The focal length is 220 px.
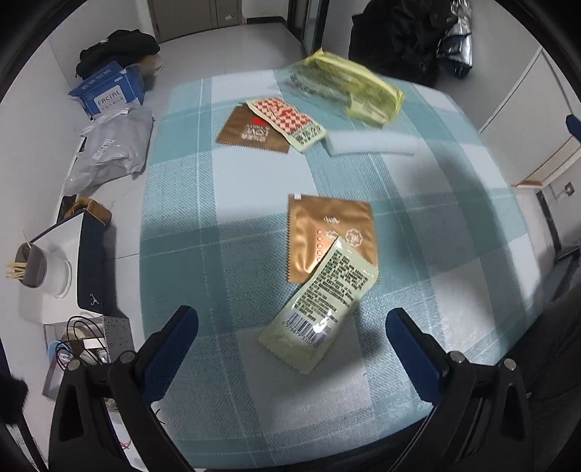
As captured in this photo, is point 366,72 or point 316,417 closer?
point 316,417

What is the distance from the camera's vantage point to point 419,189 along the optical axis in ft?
0.544

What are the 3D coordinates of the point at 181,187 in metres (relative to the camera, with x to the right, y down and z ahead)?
(-0.081, -0.044, 0.149)

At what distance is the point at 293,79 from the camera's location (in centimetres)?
19.1

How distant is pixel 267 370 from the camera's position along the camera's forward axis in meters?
0.117

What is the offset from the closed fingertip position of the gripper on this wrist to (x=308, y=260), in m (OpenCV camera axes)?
(0.011, -0.027, 0.006)

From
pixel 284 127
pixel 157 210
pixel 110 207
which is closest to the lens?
pixel 157 210

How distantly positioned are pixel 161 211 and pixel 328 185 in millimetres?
124

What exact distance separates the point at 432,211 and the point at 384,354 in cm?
12.2

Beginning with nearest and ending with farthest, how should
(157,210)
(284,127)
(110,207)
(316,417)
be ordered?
(316,417), (157,210), (284,127), (110,207)

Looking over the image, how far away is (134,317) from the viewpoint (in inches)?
18.75

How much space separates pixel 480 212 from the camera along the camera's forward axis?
0.167 metres

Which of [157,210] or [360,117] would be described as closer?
[157,210]

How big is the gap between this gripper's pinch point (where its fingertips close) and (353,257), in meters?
0.051

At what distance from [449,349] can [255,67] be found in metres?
1.302

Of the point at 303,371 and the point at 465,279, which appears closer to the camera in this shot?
the point at 303,371

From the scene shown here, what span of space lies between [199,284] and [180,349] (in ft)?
0.171

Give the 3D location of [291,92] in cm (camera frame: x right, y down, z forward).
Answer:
(0.2, -16.2, 19.2)

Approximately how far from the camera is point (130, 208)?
1.888 feet

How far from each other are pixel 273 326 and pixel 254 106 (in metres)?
0.181

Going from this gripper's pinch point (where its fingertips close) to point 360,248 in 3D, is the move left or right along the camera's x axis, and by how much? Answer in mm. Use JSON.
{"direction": "right", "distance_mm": 47}

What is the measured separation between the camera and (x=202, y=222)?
5.58 inches

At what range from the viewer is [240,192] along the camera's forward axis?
0.151 metres

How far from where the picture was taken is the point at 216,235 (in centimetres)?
14.0

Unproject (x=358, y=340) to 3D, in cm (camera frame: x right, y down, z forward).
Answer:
(4.3, 5.8, 12.6)

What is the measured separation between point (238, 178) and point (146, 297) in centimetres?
10.5

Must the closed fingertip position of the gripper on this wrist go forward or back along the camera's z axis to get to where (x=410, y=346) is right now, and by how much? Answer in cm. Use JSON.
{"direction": "back", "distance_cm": 5.5}
